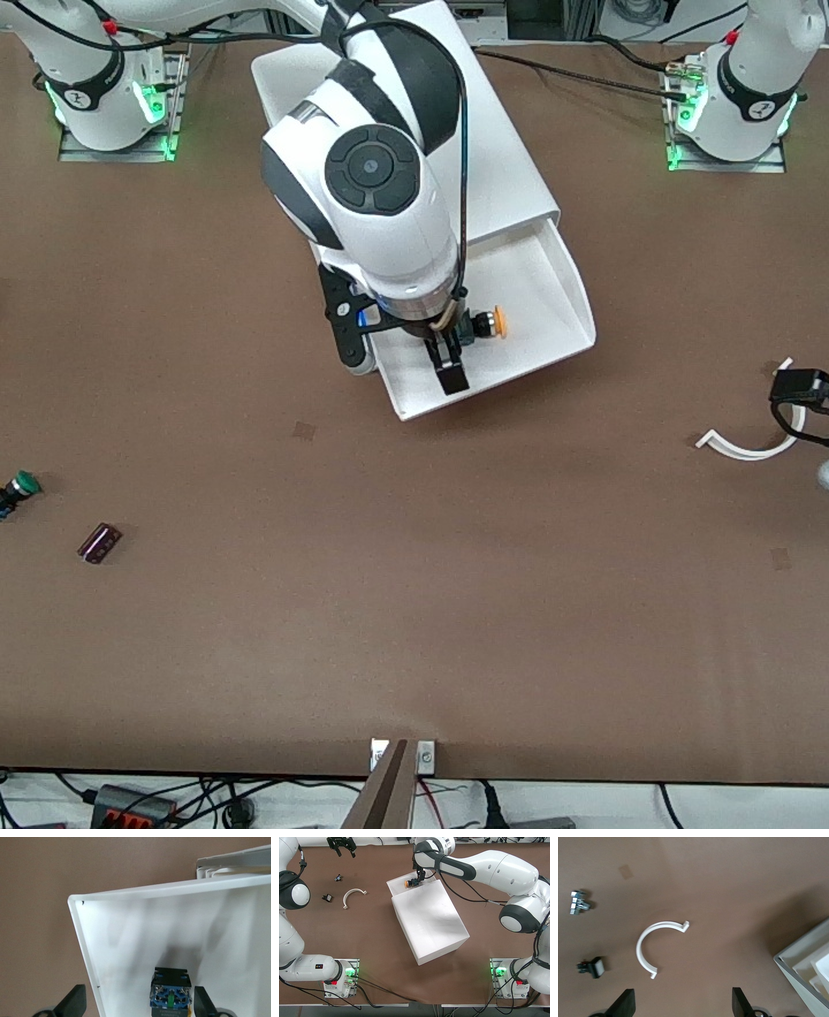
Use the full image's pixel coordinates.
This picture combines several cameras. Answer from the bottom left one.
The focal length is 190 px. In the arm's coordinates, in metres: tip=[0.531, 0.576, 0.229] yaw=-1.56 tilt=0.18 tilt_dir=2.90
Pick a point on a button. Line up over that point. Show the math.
Button: pixel (171, 995)
Going straight down, the gripper lands at: (143, 973)
Error right in the picture ≈ 0.026 m
Error up in the picture ≈ -0.001 m
Picture right, in the arm's axes = (cos(yaw), sin(yaw)) = (cos(-1.56), sin(-1.56)) = (0.011, -1.000)
Picture up, in the arm's axes = (-sin(yaw), cos(yaw)) = (1.000, 0.011)
Move = error right × picture right + error up × picture up = 0.026 × (0.011, -1.000) + (-0.001) × (1.000, 0.011) = (-0.001, -0.026) m
Goal = tip + move = (0.531, 0.576) + (-0.001, -0.026) = (0.530, 0.550) m
Distance to move = √((-0.001)² + (-0.026)²) = 0.026 m
Lined up before moving (within 0.02 m)? 0.026 ≥ 0.02, so no
